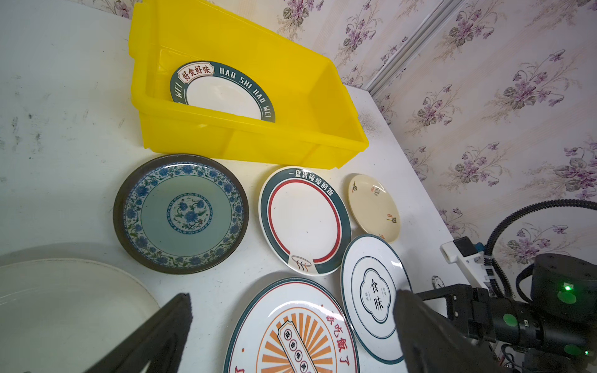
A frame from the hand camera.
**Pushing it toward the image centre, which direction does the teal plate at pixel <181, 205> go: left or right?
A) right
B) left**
A) right

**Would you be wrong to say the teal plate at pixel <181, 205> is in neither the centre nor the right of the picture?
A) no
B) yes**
A) no

